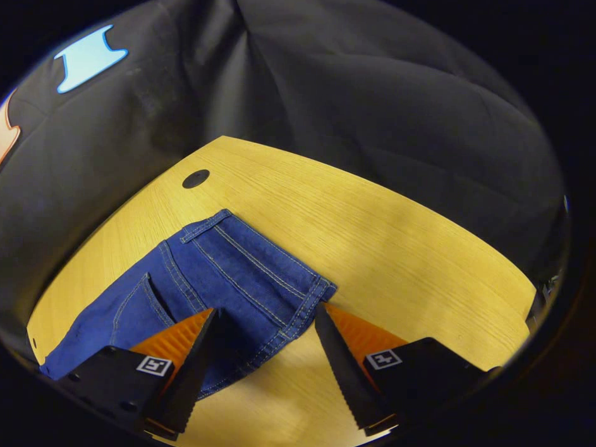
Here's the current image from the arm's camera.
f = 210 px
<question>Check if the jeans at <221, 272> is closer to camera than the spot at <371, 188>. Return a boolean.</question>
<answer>true</answer>
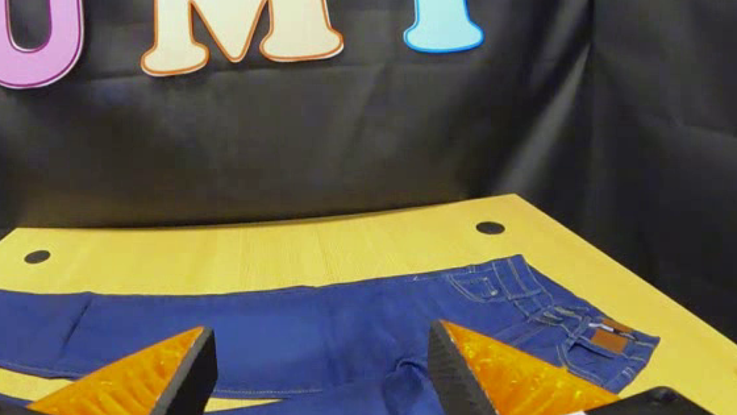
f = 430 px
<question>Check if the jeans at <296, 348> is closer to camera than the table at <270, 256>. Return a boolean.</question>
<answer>true</answer>
